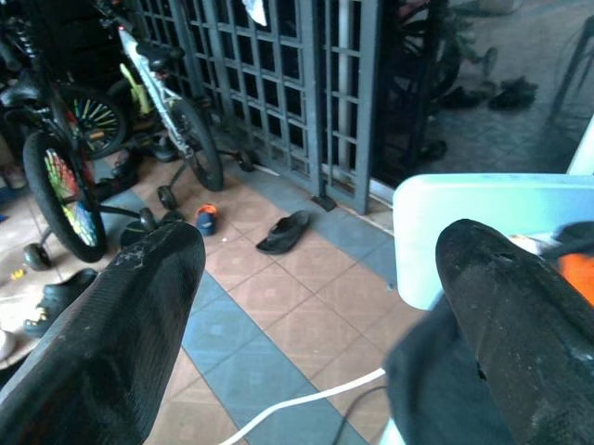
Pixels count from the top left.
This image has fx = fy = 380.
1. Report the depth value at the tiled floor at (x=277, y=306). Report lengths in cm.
Approx. 103.6 centimeters.
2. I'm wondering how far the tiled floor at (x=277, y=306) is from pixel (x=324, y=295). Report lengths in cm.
Approx. 13.3 centimeters.
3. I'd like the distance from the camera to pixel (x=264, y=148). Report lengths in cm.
Approx. 153.0 centimeters.
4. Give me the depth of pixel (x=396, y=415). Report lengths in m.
Approx. 0.249 meters.
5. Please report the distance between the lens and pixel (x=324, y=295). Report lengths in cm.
Approx. 105.3 centimeters.
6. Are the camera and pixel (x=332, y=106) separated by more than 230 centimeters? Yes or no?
No.
